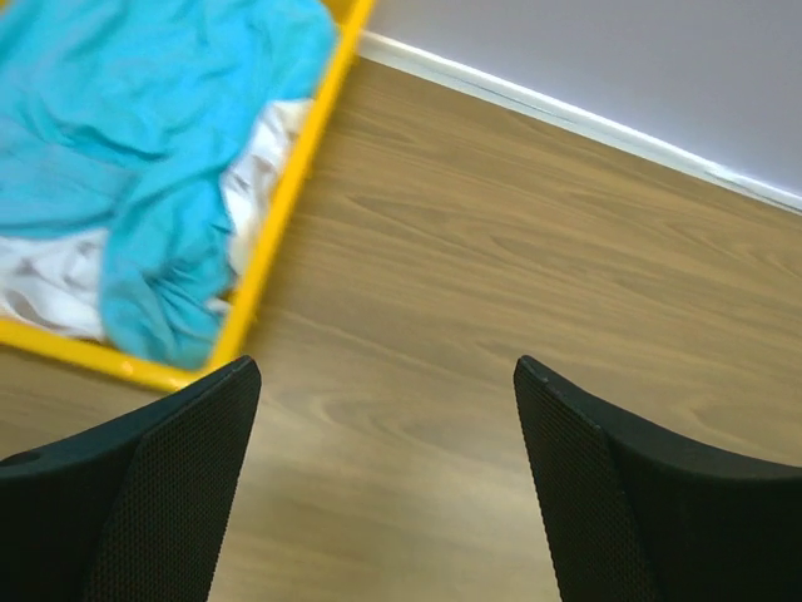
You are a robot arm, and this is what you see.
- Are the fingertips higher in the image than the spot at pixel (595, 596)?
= yes
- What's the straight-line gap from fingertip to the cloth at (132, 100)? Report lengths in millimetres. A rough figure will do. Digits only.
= 315
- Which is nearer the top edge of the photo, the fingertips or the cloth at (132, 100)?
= the cloth at (132, 100)
